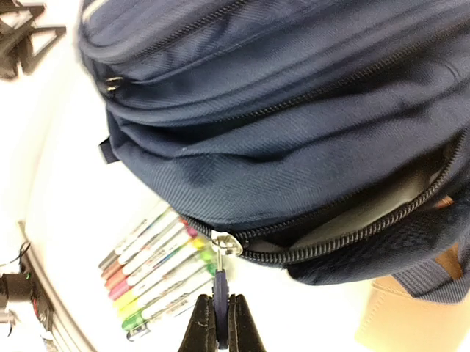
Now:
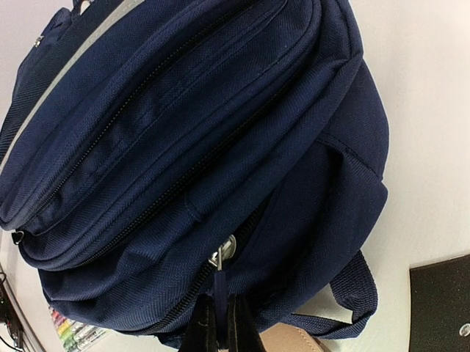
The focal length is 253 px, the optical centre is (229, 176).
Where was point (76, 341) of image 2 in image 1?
[146, 318]
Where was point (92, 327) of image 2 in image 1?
[180, 295]
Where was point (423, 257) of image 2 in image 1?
out of view
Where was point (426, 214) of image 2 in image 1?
out of view
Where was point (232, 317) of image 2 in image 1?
on the gripper
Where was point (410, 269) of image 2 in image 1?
out of view
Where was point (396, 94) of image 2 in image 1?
out of view
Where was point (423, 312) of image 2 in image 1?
out of view
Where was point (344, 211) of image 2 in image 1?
out of view
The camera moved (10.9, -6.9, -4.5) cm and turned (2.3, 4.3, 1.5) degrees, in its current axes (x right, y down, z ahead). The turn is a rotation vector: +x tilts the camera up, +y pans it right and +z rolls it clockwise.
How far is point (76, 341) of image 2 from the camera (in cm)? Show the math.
In image 1: (146, 318)
Lens distortion: too large to triangulate
Depth ≈ 24.1 cm
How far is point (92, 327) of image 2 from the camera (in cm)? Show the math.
In image 1: (180, 295)
Lens distortion: too large to triangulate
Depth ≈ 23.3 cm
